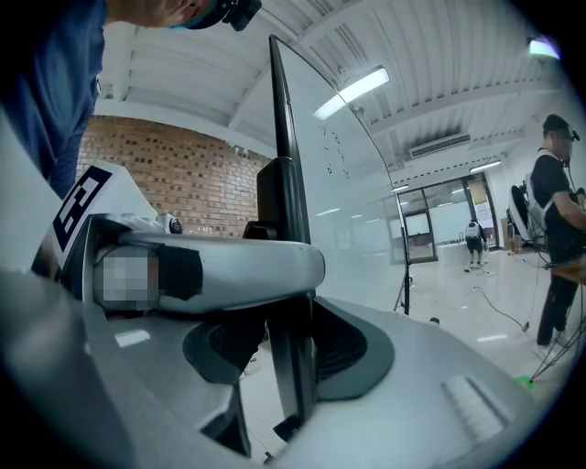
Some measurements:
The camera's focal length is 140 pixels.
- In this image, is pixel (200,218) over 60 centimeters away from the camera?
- Yes
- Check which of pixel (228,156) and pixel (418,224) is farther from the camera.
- Pixel (418,224)
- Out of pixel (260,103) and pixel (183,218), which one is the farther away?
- Pixel (260,103)
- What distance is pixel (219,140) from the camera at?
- 116.9 centimeters
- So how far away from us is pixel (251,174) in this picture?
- 141.0 centimeters
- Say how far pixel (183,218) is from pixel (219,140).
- 87.7 centimeters
